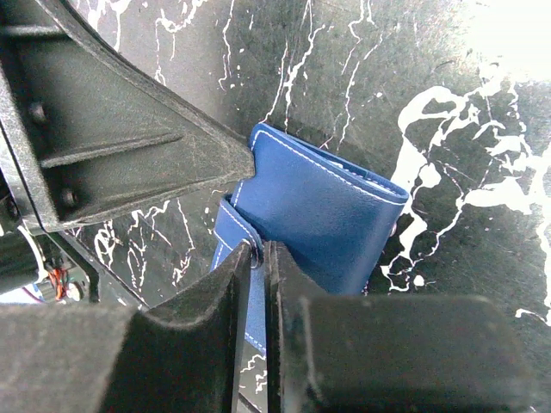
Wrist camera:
Please report the distance between the lens and the point at (x=492, y=241).
a) 12 cm
b) 6 cm
Answer: a)
Between the point at (x=209, y=59) and the point at (x=492, y=241), how far is it?
a) 4 cm
b) 8 cm
c) 15 cm
Answer: c)
Which is closer: the point at (x=106, y=128), the point at (x=249, y=47)?
a) the point at (x=106, y=128)
b) the point at (x=249, y=47)
Answer: a)
How far away from the viewer does the point at (x=209, y=59) sit?
a) 17 cm
b) 10 cm
Answer: a)
Can you see whether the point at (x=3, y=159) or the point at (x=275, y=172) is farther from the camera?
a) the point at (x=275, y=172)
b) the point at (x=3, y=159)
Answer: a)
I need to know if the point at (x=494, y=194) is closer than 20 cm to the camera.
a) No
b) Yes
Answer: b)
How far apart, point to point, are the point at (x=494, y=194) and the point at (x=275, y=172)?
a) 42 cm
b) 14 cm
c) 24 cm
d) 8 cm
Answer: d)
